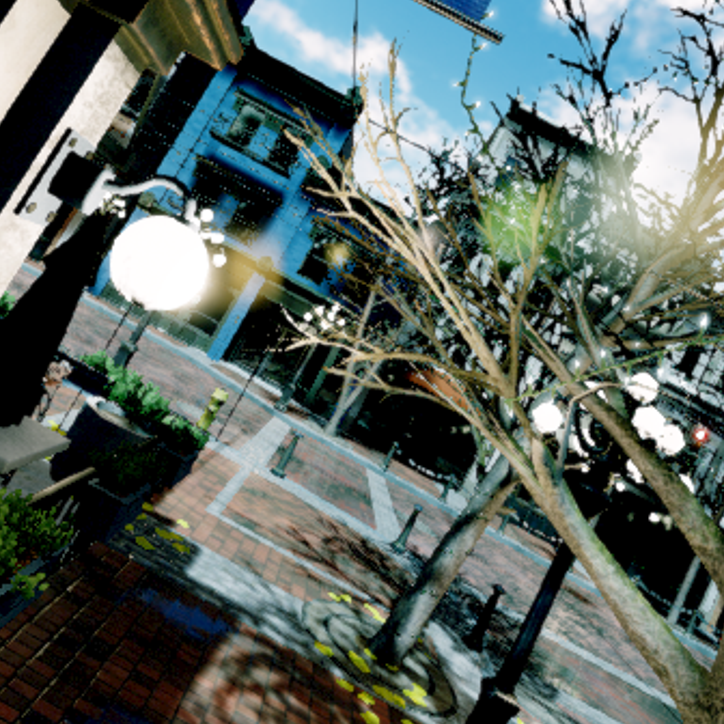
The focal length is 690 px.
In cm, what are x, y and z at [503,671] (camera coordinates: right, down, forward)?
(116, 243, 607)

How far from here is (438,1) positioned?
223 cm

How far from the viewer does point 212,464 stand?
463 inches

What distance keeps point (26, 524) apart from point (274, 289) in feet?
73.2

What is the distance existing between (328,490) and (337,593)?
6219 mm

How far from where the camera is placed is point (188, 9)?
2090mm

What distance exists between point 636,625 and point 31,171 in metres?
2.45

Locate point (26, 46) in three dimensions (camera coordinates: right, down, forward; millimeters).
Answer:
(-1011, -957, 1971)

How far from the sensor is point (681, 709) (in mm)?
2466

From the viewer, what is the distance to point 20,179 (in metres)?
2.08

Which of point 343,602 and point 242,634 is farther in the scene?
point 343,602

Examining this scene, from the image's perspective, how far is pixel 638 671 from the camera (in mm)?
14783

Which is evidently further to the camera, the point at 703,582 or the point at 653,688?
the point at 703,582

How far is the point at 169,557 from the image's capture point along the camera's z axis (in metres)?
7.40

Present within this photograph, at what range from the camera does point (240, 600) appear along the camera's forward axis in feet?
24.1

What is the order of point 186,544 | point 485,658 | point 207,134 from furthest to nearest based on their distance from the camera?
point 207,134
point 485,658
point 186,544

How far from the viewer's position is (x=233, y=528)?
934cm

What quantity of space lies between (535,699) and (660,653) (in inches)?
322

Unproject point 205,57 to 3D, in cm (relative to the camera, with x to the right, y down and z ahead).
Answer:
(-60, -117, 249)

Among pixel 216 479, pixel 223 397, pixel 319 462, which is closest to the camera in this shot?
pixel 216 479

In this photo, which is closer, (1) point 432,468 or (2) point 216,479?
(2) point 216,479

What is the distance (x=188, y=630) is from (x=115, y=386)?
8.81 feet

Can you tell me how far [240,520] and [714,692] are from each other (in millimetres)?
7911
